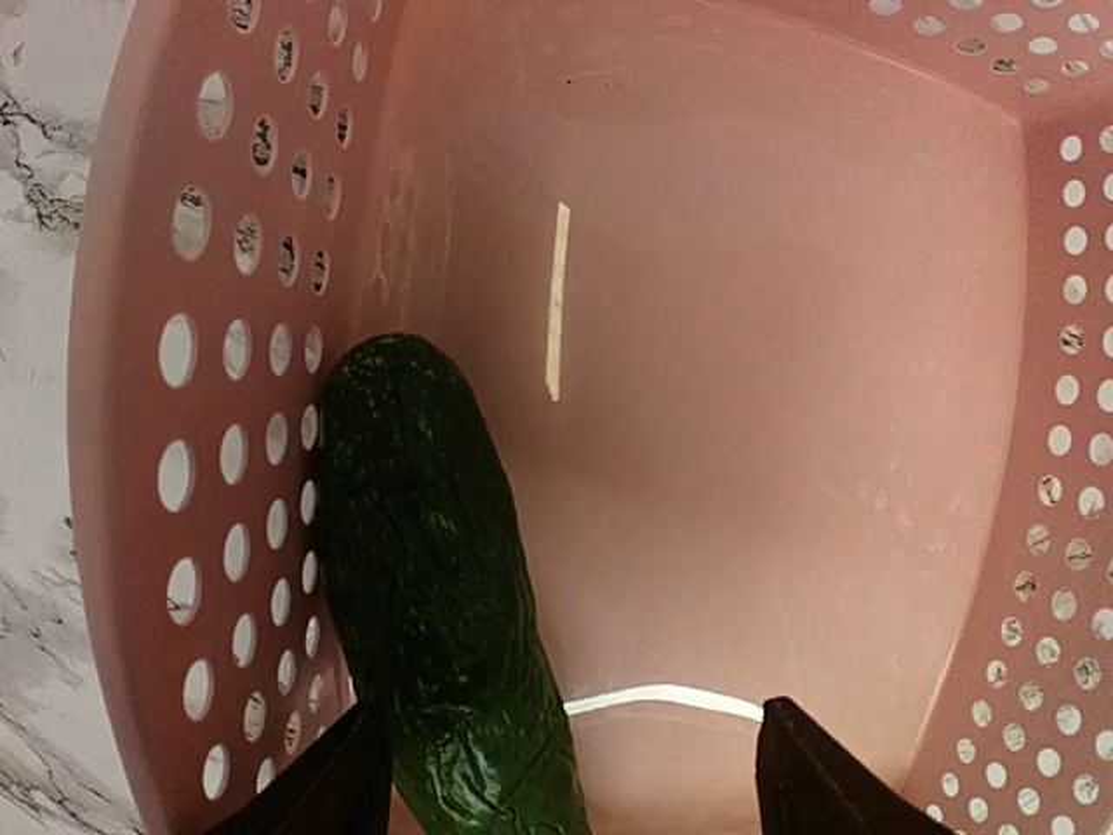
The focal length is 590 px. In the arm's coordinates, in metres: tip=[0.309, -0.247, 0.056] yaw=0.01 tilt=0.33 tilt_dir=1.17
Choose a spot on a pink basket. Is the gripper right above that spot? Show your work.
Pink basket: pixel (759, 268)
Spot straight below the gripper: (556, 663)
Error right in the image ≈ 0.053 m
Error up in the image ≈ 0.084 m
Image right, in the arm's axes = (cos(yaw), sin(yaw)) = (cos(0.01), sin(0.01)) = (1.000, 0.010)
Image up, in the arm's axes = (-sin(yaw), cos(yaw)) = (-0.010, 1.000)
Move = error right × image right + error up × image up = 0.053 × (1.000, 0.010) + 0.084 × (-0.010, 1.000) = (0.052, 0.085) m
New position = tip + move = (0.309, -0.247) + (0.052, 0.085) = (0.361, -0.162) m
Length of the move = √(0.052² + 0.085²) = 0.100 m
Lined up (within 0.02 m)? 0.100 ≥ 0.02, so no
